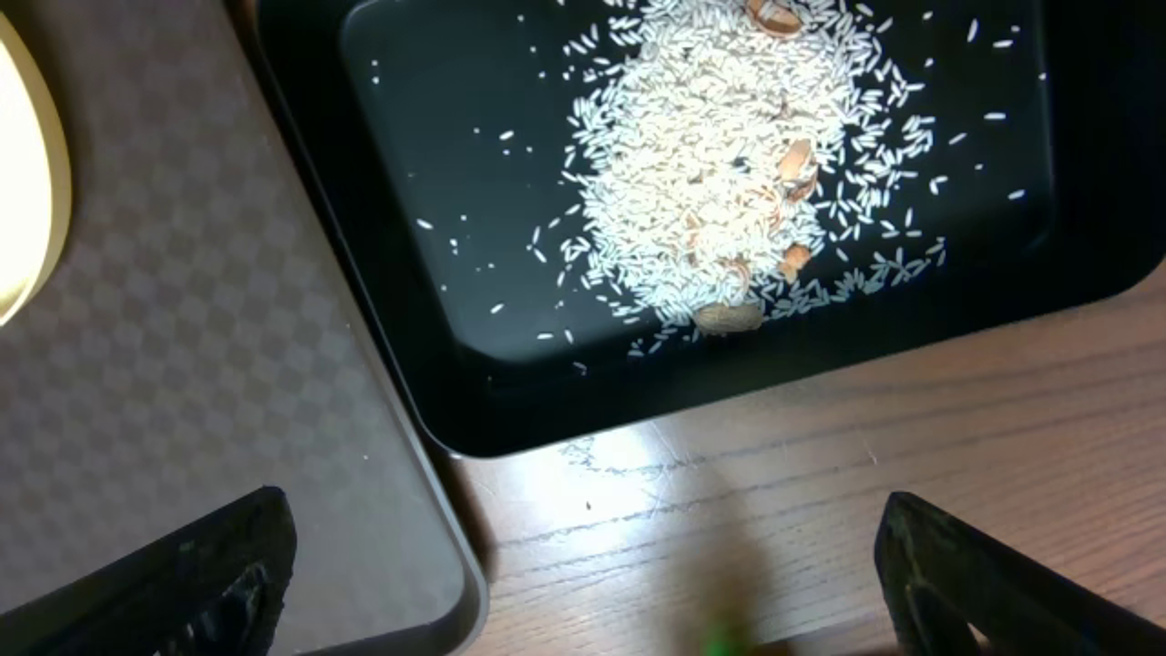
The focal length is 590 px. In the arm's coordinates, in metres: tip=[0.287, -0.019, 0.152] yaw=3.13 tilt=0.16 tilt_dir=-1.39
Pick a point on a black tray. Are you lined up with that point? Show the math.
Black tray: pixel (398, 164)
Spot straight below the gripper: (591, 303)
Offset right in the image: about -0.080 m
Offset up in the image: about 0.057 m
Image right, in the arm's axes = (cos(yaw), sin(yaw)) = (cos(3.13), sin(3.13)) = (-1.000, 0.012)
Image up, in the arm's axes = (-sin(yaw), cos(yaw)) = (-0.012, -1.000)
Move = offset right * image right + offset up * image up = -0.080 * (-1.000, 0.012) + 0.057 * (-0.012, -1.000) = (0.079, -0.058) m
Target = tip + move = (0.287, -0.019) + (0.079, -0.058) = (0.366, -0.077) m
Length of the move = sqrt(0.079^2 + (-0.058)^2) = 0.098 m
Lined up (within 0.02 m)? 0.098 >= 0.02, so no
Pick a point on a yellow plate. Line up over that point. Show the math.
Yellow plate: pixel (33, 155)
Spot straight below the gripper: (591, 303)
Offset right in the image: about -0.224 m
Offset up in the image: about 0.060 m
Image right, in the arm's axes = (cos(yaw), sin(yaw)) = (cos(3.13), sin(3.13)) = (-1.000, 0.012)
Image up, in the arm's axes = (-sin(yaw), cos(yaw)) = (-0.012, -1.000)
Move = offset right * image right + offset up * image up = -0.224 * (-1.000, 0.012) + 0.060 * (-0.012, -1.000) = (0.223, -0.063) m
Target = tip + move = (0.287, -0.019) + (0.223, -0.063) = (0.510, -0.082) m
Length of the move = sqrt(0.223^2 + (-0.063)^2) = 0.232 m
Already lined up (within 0.02 m)? 0.232 >= 0.02, so no
